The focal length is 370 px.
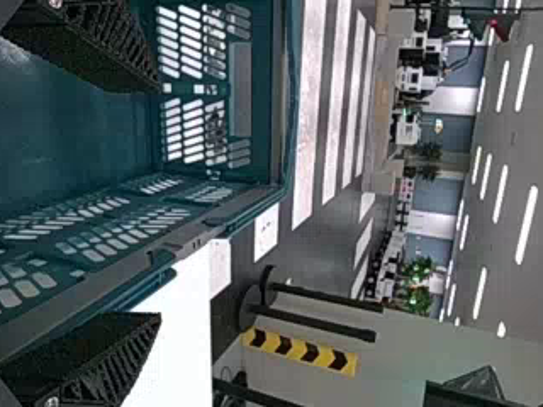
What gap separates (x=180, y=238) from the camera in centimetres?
24.0

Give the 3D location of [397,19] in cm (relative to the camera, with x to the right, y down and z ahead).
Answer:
(202.6, -295.3, 570.3)

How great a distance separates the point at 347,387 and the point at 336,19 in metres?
3.260

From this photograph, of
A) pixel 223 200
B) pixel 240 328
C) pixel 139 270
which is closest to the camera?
pixel 139 270

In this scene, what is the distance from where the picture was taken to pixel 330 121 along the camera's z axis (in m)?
3.872

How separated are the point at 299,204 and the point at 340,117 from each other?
146.8 cm

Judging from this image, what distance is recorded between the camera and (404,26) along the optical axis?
18.856 ft

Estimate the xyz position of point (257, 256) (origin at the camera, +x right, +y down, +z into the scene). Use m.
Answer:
(-0.096, 0.380, 2.634)

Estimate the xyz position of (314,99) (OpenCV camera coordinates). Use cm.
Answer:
(39.8, -94.9, 331.9)

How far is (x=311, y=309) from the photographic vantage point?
3.034m

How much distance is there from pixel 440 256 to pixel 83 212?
15200 mm

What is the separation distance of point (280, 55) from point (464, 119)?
47.997ft

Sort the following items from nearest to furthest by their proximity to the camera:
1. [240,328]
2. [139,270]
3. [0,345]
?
[0,345] → [139,270] → [240,328]

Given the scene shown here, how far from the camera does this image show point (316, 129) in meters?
3.496

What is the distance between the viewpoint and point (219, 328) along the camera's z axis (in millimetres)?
2268

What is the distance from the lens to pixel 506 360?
7.674 ft

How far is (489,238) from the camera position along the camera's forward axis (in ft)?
26.107

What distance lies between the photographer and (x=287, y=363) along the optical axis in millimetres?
2507

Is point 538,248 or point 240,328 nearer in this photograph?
point 240,328

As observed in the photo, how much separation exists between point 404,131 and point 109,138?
29.613 feet

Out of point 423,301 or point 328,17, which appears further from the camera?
point 423,301

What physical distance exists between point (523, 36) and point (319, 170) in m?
6.983
